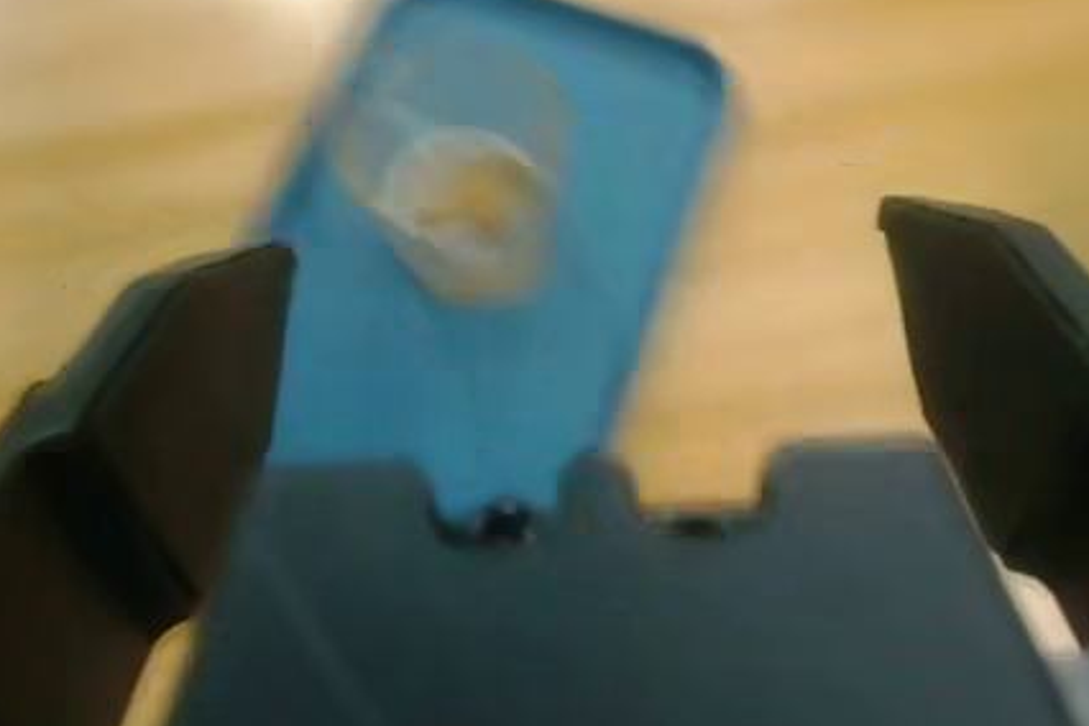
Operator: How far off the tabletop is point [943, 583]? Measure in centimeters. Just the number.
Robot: 25.3
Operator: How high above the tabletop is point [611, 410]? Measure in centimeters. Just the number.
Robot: 0.0
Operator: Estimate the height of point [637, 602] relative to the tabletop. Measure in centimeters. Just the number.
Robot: 25.3
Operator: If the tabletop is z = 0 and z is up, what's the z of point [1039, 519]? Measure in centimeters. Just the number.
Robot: 21.9
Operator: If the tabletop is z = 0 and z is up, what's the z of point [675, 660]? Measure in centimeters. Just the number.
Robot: 25.5
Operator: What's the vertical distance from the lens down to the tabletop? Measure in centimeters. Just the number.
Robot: 30.4
